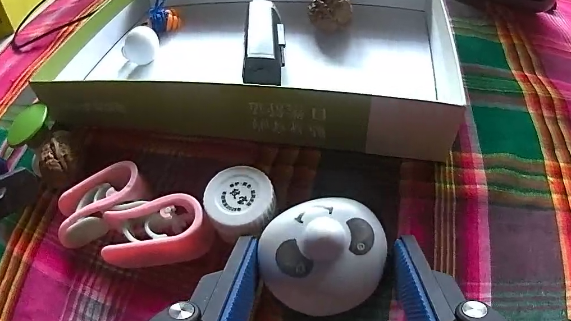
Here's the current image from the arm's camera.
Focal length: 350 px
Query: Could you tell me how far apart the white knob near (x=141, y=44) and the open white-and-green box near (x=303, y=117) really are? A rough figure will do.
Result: 0.13m or so.
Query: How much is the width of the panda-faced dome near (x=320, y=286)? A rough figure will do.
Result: My estimate is 0.04m.
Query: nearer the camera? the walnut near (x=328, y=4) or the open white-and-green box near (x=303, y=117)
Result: Closer: the open white-and-green box
